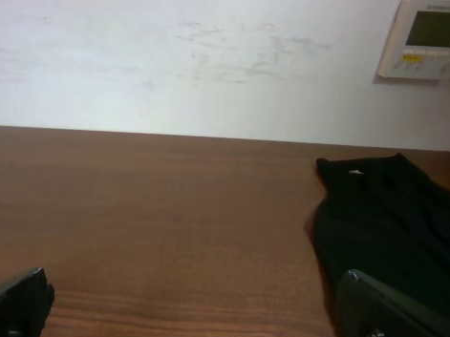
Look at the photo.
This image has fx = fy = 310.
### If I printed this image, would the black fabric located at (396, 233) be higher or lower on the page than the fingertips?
higher

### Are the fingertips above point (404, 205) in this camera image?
no

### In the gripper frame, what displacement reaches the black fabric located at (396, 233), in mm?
right 252 mm, down 159 mm, forward 246 mm

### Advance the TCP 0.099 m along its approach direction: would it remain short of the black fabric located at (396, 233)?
yes

